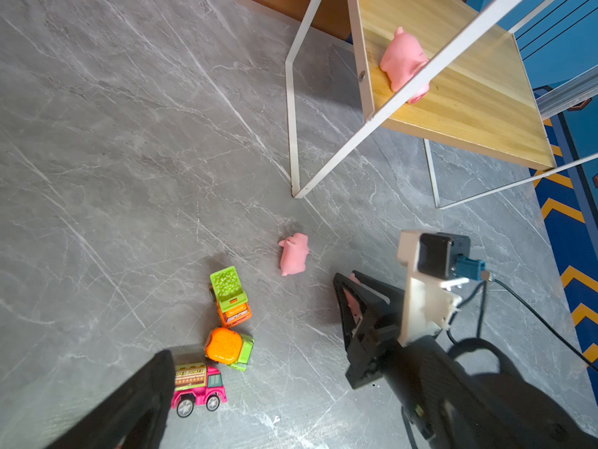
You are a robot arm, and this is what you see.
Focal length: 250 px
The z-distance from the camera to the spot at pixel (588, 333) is 0.586 m.
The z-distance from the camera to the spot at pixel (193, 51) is 0.317 m.
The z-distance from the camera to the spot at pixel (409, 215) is 0.416 m.
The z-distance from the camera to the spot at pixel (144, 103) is 0.277 m.
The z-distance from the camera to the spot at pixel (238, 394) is 0.253 m.
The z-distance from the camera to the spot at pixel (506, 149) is 0.265 m.
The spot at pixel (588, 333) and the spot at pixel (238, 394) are 0.809 m apart.
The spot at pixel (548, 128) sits 0.668 m from the camera.
